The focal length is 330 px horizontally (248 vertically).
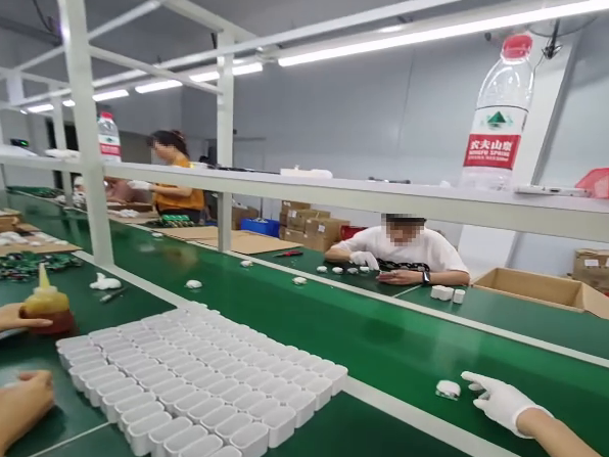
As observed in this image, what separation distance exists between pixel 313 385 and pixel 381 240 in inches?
39.86

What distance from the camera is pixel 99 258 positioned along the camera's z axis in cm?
140.1

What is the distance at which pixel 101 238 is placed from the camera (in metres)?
1.339

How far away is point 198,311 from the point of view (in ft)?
2.651

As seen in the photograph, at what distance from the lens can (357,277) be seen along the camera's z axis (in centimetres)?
126.2

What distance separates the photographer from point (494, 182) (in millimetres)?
391

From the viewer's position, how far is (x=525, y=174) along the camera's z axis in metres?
2.961

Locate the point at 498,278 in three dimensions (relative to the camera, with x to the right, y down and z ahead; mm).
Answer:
(1025, 349, 1540)

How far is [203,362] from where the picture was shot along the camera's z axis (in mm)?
575

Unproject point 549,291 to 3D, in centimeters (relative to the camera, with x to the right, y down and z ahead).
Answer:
(116.9, 39.4, 133.0)

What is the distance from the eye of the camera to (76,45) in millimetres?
1111

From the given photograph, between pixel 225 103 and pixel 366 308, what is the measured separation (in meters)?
1.160

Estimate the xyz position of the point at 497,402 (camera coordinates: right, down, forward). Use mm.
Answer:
(271, 328, 387)

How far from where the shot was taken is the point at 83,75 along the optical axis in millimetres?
1133
